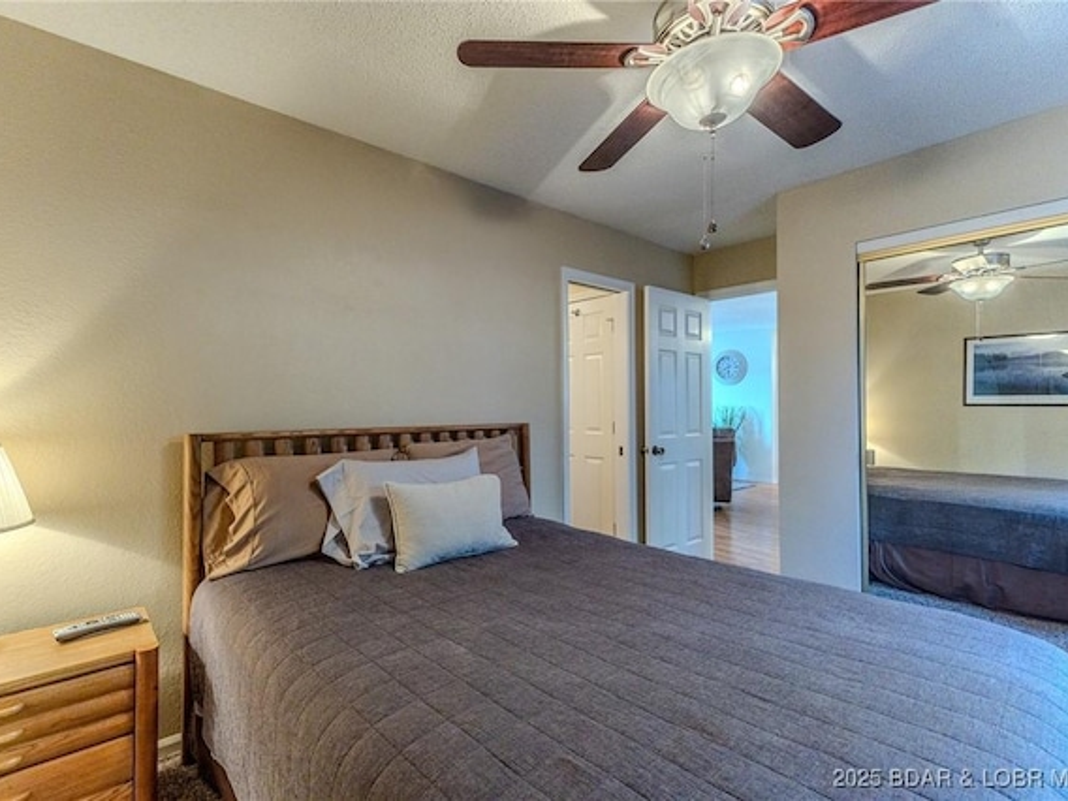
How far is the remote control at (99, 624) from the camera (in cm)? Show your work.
Opposite edges: (53, 637), (143, 614)
Physical size across the line of sight ~ 29.6 cm
Size in the image = sqrt((143 - 53)**2 + (637 - 614)**2) = 93 px
Focal length ~ 510 px
Distance from the camera = focal length * physical size / size in the image = 510 * 29.6 / 93 = 162.3 cm
